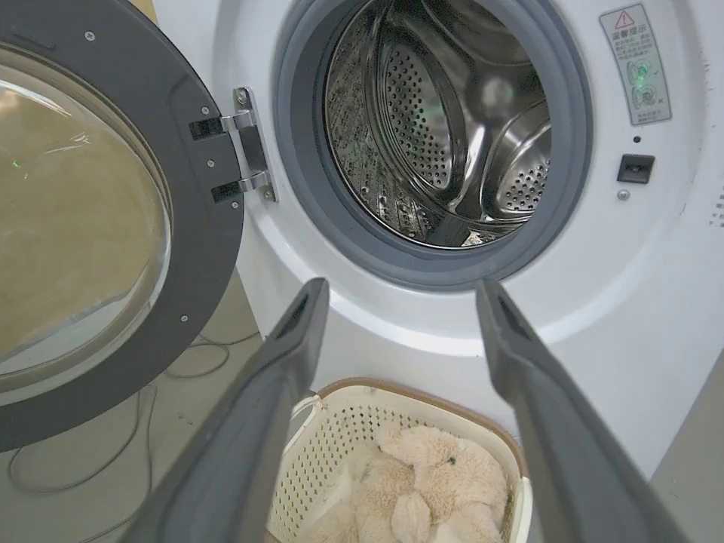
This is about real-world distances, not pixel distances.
### What is the distance between pixel (343, 402) and pixel (601, 188), measured point to point?
44.2 centimeters.

### What is the distance between pixel (472, 25) and pixel (12, 360), measured point to point?
74.0 centimeters.

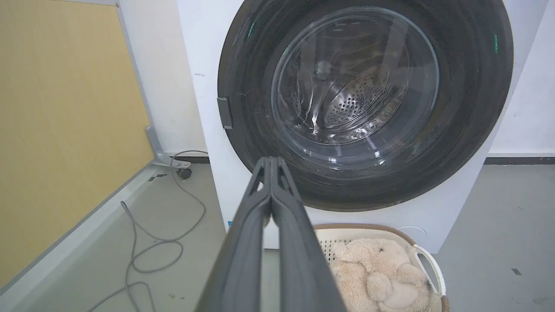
### What is the distance between pixel (211, 208) and pixel (488, 242), measured point to point?
97.2 centimeters.

### What is the distance between pixel (74, 256) and pixel (406, 153), measured point to point?
106.8 centimeters.

